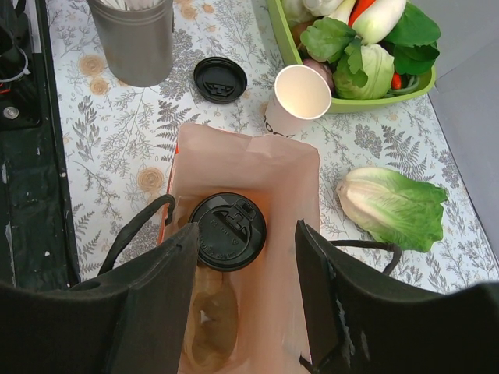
Tell me the sideways distance I'd have to cover to line up with the black lid at pixel (232, 229). Report lengths in centimeters.
Answer: left: 1.8
Which direction and how far sideways to align the fingertips with the lidless white cup, in centimeters?
Answer: right: 8.1
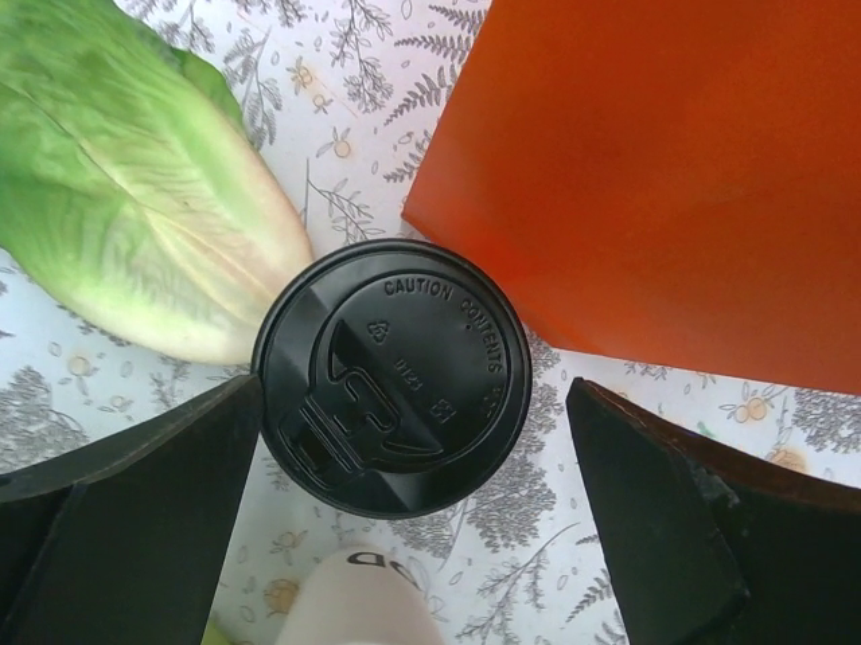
Tell me the sideways distance I'd have to cover to line up with the orange paper bag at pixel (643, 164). Report lengths in centimeters.
Answer: right: 4.3
Which direction and how far sideways to align the fingertips with the black round lid, in centimeters?
Answer: left: 0.6
